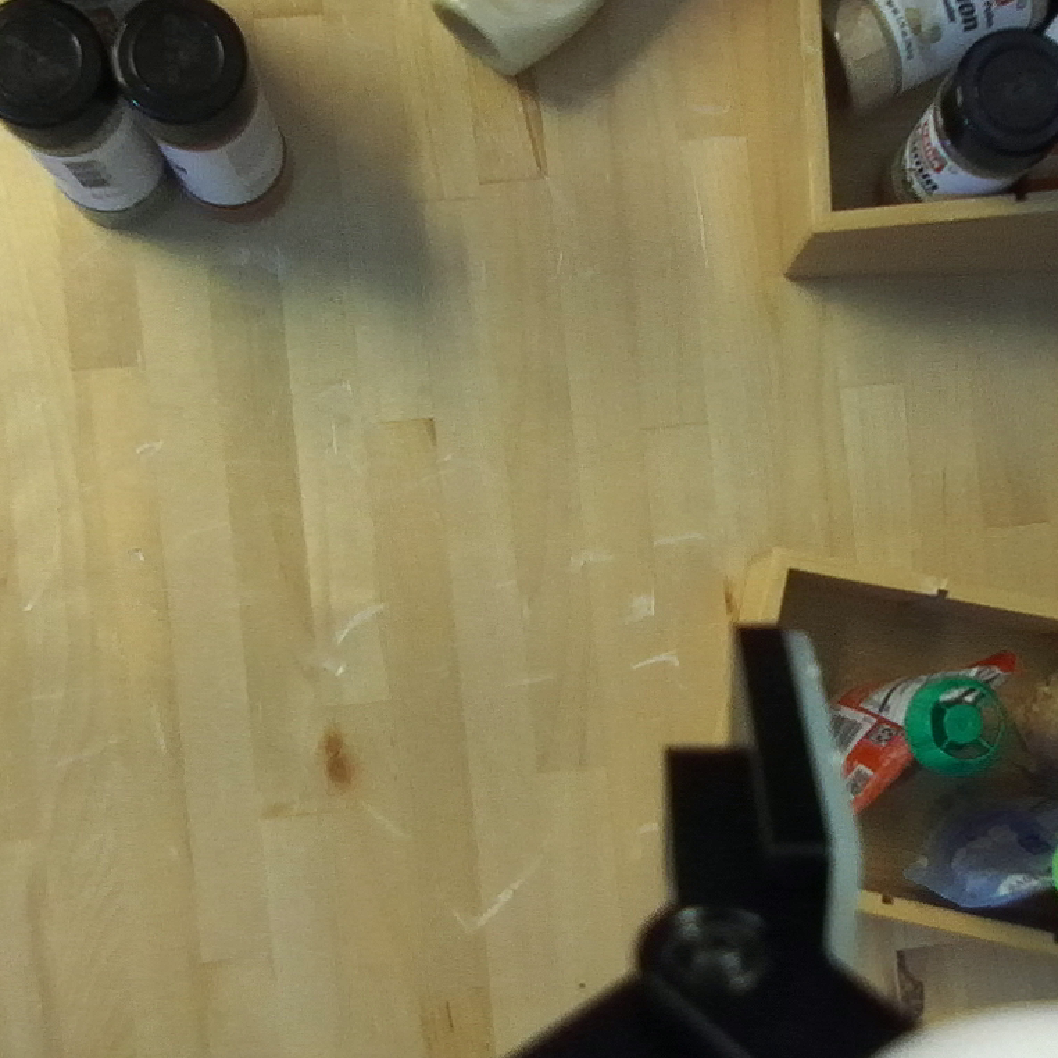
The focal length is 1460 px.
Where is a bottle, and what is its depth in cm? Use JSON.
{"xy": [39, 63], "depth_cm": 47.9}
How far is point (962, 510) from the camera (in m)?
0.614
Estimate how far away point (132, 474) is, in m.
0.585
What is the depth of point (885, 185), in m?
0.592
